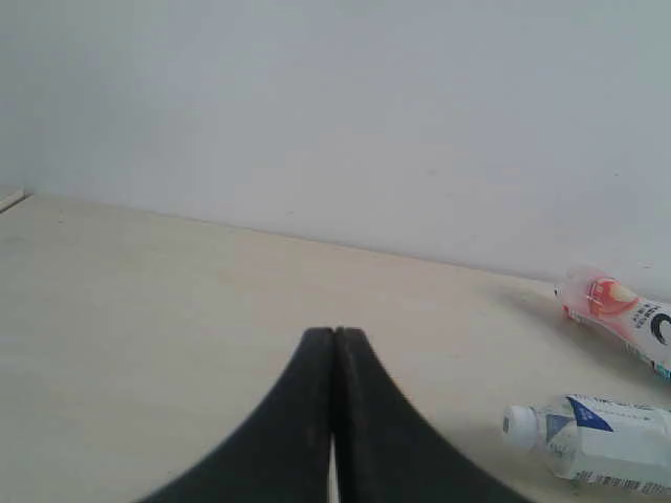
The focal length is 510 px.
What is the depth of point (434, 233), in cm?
70.5
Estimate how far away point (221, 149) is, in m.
0.656
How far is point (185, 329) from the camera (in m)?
0.486
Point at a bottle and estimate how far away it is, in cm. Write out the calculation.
Pixel: (594, 440)
Edges: (582, 481), (596, 398)
Size in the image = √((596 − 582)² + (481 − 398)²) = 84 px
Real size ≈ 6.0 cm
Distance = focal length × real size / size in the image = 510 × 6.0 / 84 = 36.4 cm
